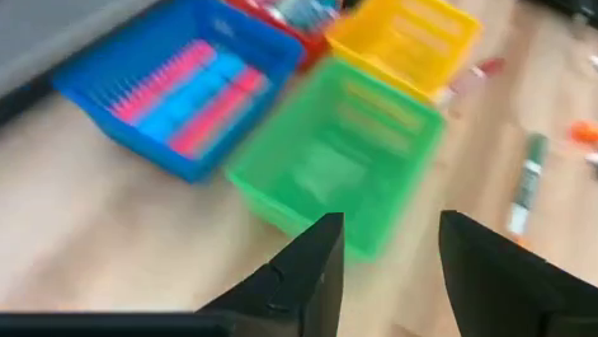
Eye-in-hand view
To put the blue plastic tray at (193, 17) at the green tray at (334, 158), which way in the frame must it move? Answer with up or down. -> Down
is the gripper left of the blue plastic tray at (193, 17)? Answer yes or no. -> No
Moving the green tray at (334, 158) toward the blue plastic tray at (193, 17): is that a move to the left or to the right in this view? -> Left
